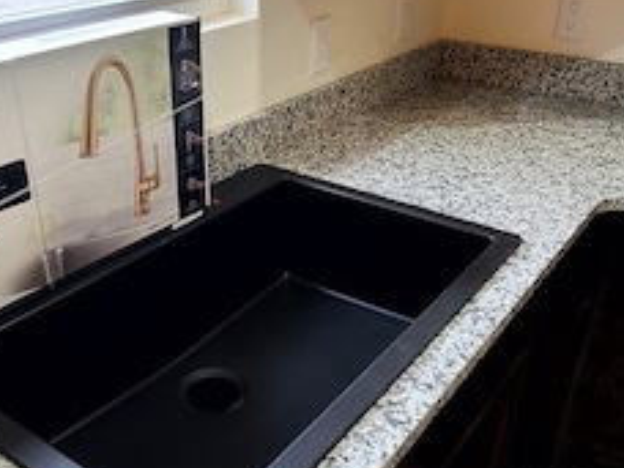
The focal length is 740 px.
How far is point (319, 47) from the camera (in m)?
1.52
